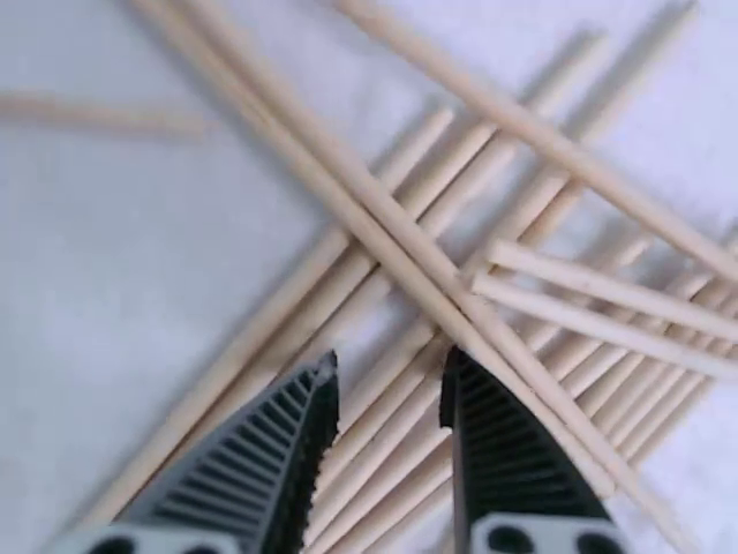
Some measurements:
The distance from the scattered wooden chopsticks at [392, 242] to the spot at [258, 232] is 3.5 cm.
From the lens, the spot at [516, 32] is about 13.0 cm away.
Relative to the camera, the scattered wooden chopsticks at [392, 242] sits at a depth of 13.6 cm.
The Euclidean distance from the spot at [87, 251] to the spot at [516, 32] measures 12.1 cm.
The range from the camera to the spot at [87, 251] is 13.4 cm.
